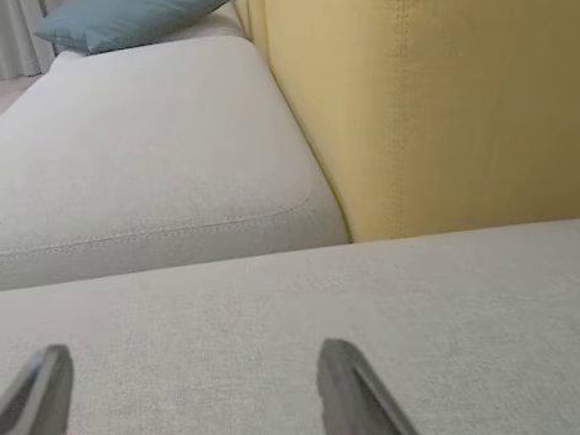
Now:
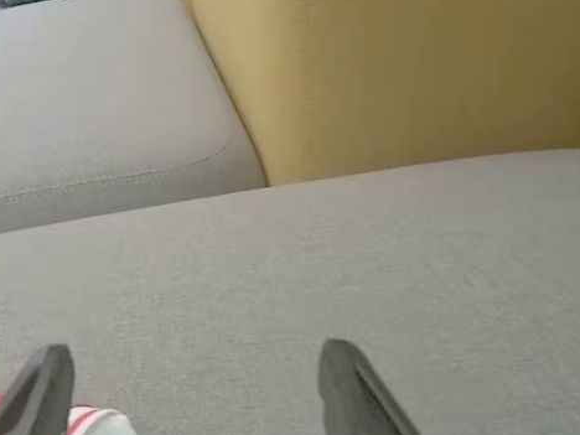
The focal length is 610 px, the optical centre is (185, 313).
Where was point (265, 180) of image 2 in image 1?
[349, 234]
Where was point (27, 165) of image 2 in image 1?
[113, 211]
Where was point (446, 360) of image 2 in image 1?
out of view
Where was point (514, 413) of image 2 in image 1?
out of view
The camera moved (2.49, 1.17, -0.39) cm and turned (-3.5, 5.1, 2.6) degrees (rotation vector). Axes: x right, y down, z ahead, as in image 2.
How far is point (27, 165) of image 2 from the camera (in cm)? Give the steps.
Same point in image 1: (113, 211)
Lens distortion: small
Without the rotation = (113, 211) rotated by (3.5, -5.1, -2.6) degrees = (50, 175)
Shift in x = 50 − 27 = 23 px
Pixels from centre = 50 − 185 = -135 px
Depth = (focal length × move right − pixels from centre × move ahead) ÷ shift = (610 × 2.49 − (-135) × (-0.39)) ÷ 23 = (1518.9 − 52.65) ÷ 23 = 1466.25 ÷ 23 = 63.8 cm
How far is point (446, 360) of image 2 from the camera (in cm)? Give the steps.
Same point in image 1: out of view, so can't triangulate
Depth ≈ 28.3 cm
